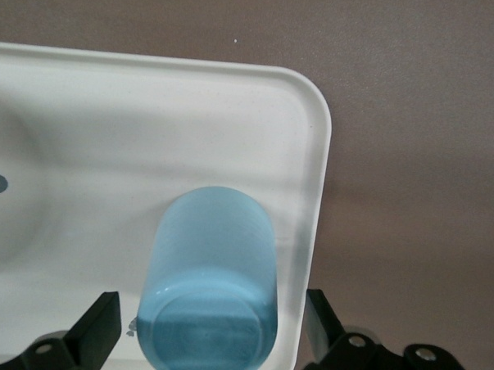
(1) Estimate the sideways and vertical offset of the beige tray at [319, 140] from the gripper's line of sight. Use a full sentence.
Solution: To face the beige tray at [319, 140] head-on, the hand should translate 6.0 cm to the right and 8.2 cm up.
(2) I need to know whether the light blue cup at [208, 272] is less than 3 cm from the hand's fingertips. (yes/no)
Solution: No.
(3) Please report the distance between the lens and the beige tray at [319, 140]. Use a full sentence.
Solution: The camera is separated from the beige tray at [319, 140] by 18.7 cm.
